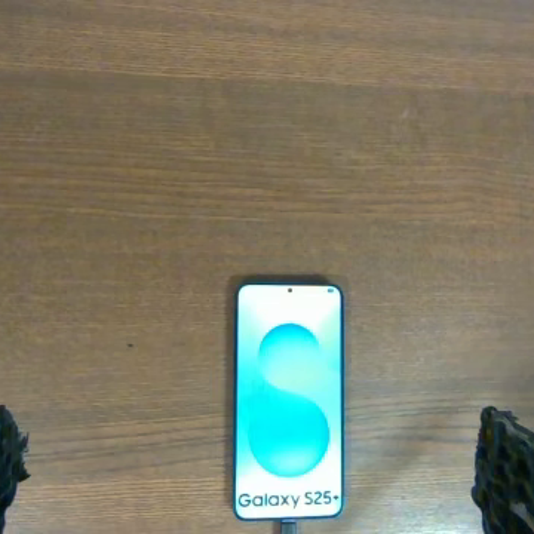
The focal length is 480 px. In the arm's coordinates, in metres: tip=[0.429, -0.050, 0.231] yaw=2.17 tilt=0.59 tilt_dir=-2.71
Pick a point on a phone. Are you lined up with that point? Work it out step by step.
Phone: at (291, 338)
Spot straight below the gripper: (214, 360)
Gap right in the image ≈ 0.052 m
Gap up in the image ≈ 0.016 m
Image right, in the arm's axes = (cos(yaw), sin(yaw)) = (cos(2.17), sin(2.17)) = (-0.564, 0.826)
Image up, in the arm's axes = (-sin(yaw), cos(yaw)) = (-0.826, -0.564)
Move = gap right * image right + gap up * image up = 0.052 * (-0.564, 0.826) + 0.016 * (-0.826, -0.564) = (-0.043, 0.034) m
New position = tip + move = (0.429, -0.050) + (-0.043, 0.034) = (0.386, -0.016) m
Length of the move = sqrt((-0.043)^2 + 0.034^2) = 0.055 m
Lined up (within 0.02 m)? 0.055 >= 0.02, so no
